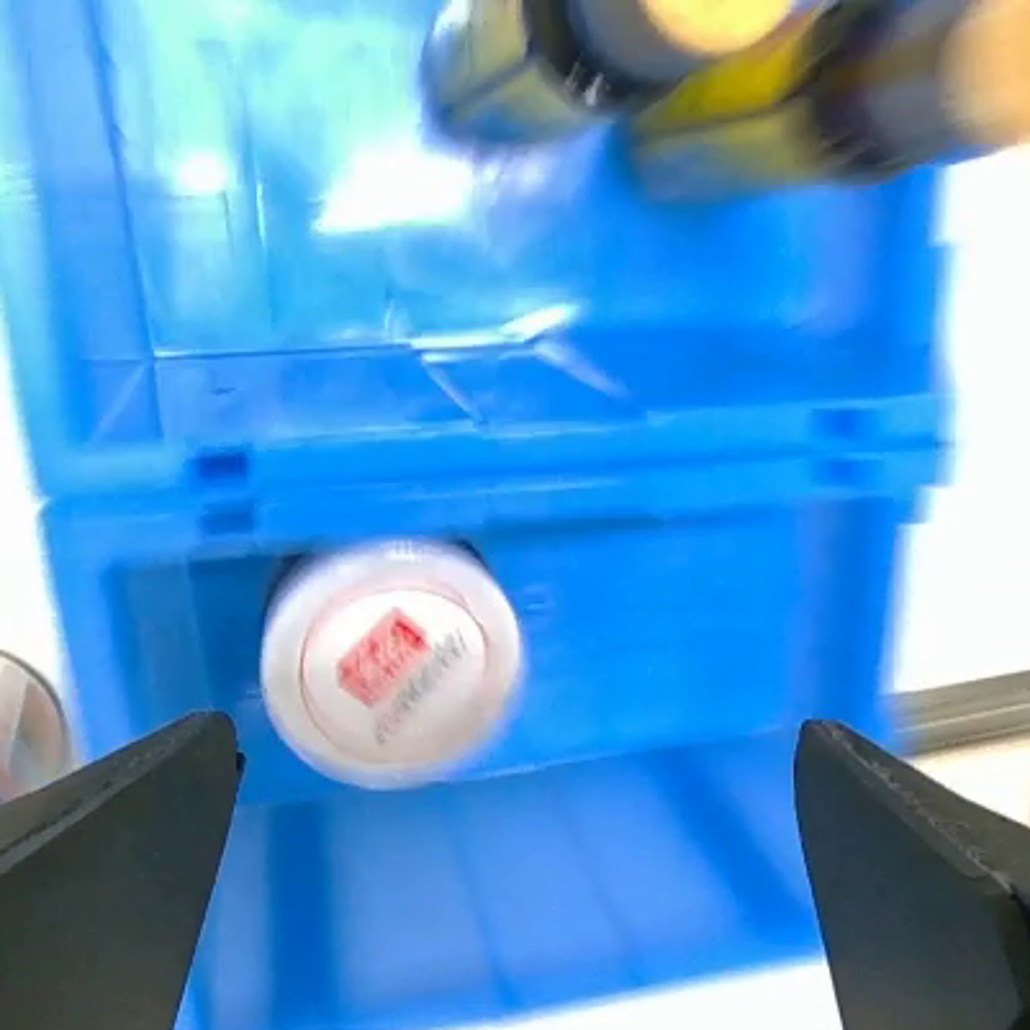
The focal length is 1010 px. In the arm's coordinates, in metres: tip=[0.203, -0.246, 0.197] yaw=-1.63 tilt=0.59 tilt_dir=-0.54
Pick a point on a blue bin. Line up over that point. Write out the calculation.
Blue bin: pixel (312, 327)
Spot straight below the gripper: (414, 571)
Error right in the picture: about -0.012 m
Error up in the picture: about 0.045 m
Picture right, in the arm's axes = (cos(yaw), sin(yaw)) = (cos(-1.63), sin(-1.63)) = (-0.059, -0.998)
Picture up, in the arm's axes = (-sin(yaw), cos(yaw)) = (0.998, -0.059)
Move = error right * picture right + error up * picture up = -0.012 * (-0.059, -0.998) + 0.045 * (0.998, -0.059) = (0.046, 0.009) m
Target = tip + move = (0.203, -0.246) + (0.046, 0.009) = (0.249, -0.237) m
Length of the move = sqrt(0.046^2 + 0.009^2) = 0.047 m
Lined up to begin with (within 0.02 m)? 0.047 >= 0.02, so no
